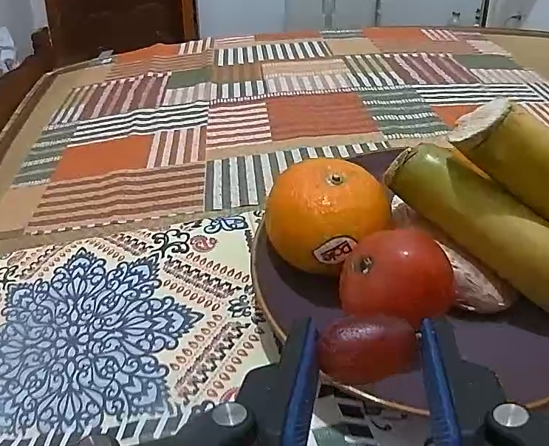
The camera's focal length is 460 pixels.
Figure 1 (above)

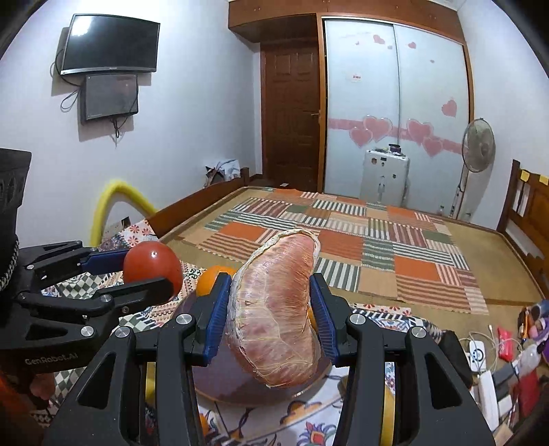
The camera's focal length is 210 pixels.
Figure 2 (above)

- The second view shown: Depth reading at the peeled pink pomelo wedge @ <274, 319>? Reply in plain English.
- It's 94 millimetres away.
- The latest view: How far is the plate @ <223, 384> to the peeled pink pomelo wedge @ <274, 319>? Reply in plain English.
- My estimate is 132 millimetres.
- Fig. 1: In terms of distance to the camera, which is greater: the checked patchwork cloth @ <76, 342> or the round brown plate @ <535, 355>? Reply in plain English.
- It would be the checked patchwork cloth.
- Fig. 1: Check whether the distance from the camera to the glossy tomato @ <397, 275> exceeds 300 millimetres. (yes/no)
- No
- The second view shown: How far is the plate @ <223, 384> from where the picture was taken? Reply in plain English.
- It's roughly 158 millimetres from the lens.
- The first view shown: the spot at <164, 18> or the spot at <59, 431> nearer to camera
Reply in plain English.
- The spot at <59, 431> is closer to the camera.
